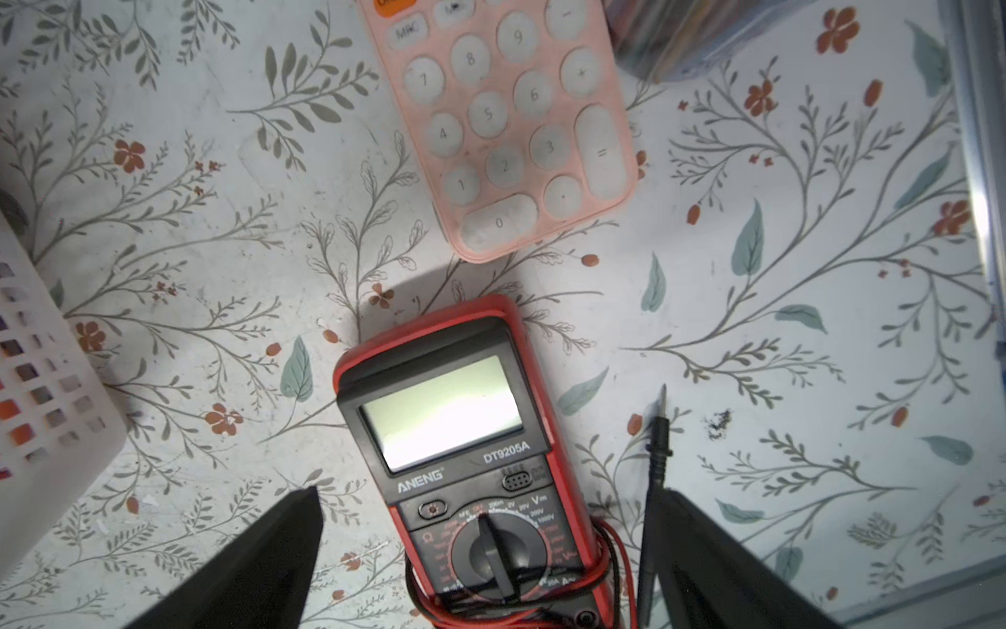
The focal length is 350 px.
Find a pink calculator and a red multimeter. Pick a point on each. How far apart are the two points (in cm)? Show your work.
Pink calculator: pixel (517, 126), depth ≈ 15.1 cm
Red multimeter: pixel (440, 414), depth ≈ 14.7 cm
Gap across the image ≈ 11.8 cm
Depth gap = 15.1 − 14.7 = 0.4 cm
Distance = √(gap across the image² + depth gap²) = √(11.8² + 0.4²) = 11.8 cm
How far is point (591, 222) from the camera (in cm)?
16.8
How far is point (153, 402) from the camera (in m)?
0.190
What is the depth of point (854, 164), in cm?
16.1
